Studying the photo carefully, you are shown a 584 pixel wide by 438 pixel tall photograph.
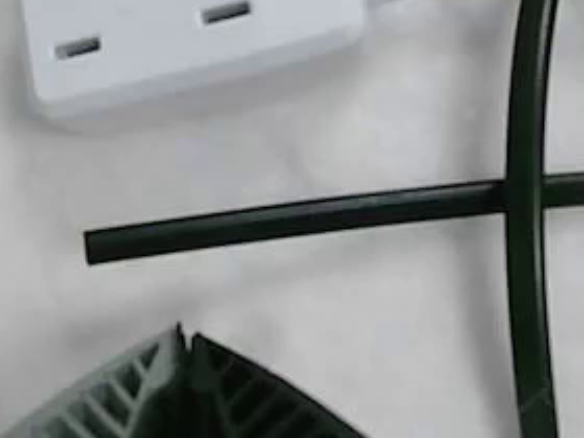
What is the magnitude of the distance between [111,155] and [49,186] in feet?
0.033

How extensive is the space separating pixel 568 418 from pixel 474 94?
1.73 inches

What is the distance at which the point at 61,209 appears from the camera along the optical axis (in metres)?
0.133

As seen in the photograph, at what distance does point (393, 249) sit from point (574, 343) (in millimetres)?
26

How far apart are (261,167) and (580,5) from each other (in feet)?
0.157

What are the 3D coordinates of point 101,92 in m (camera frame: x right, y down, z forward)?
(-0.026, -0.017, 0.127)

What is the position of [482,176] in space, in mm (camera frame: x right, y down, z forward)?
(25, -6, 130)

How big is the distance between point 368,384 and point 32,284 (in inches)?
1.92

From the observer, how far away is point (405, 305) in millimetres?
129

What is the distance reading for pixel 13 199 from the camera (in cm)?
13.3

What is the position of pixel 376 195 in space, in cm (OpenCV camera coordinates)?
(1.1, -0.3, 12.7)

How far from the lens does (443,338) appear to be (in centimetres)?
12.9

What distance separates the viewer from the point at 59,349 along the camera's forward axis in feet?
0.434

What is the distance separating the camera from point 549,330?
0.126 meters

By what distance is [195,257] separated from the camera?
131mm

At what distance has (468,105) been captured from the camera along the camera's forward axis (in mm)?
130

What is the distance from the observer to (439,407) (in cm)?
12.9

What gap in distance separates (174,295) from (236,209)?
0.015 meters
